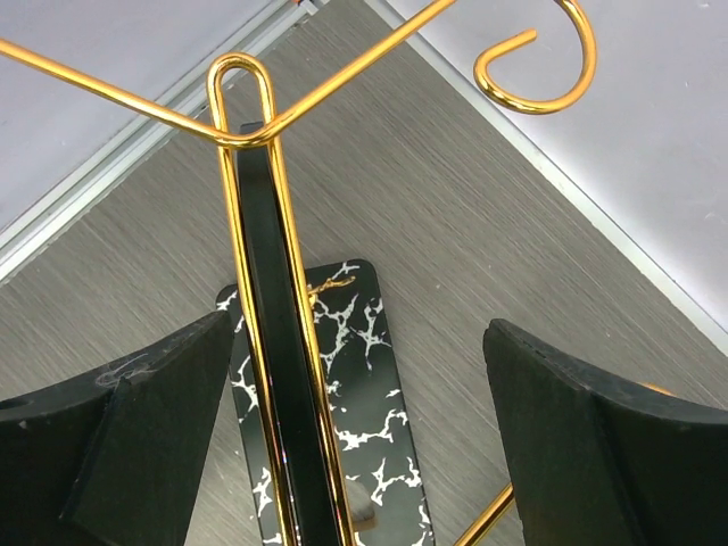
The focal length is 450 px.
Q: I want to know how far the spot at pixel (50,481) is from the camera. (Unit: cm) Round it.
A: ~6 cm.
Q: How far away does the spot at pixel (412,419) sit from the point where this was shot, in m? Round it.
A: ~0.40 m.
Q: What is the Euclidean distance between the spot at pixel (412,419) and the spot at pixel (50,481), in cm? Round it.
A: ~36 cm.
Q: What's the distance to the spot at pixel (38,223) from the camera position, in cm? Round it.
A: ~40 cm.
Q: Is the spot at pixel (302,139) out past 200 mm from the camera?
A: Yes.
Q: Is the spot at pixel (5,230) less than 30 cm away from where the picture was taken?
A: No.
